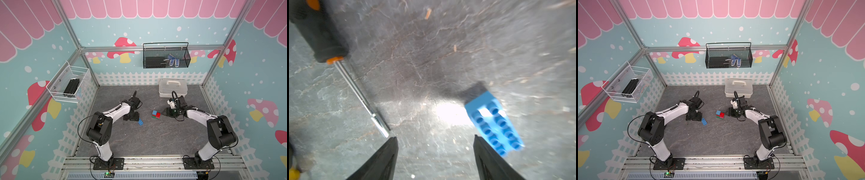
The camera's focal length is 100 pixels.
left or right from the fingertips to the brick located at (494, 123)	Right.
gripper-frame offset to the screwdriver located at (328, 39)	10 cm left, 8 cm up and 4 cm forward.
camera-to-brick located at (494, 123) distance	10 cm.
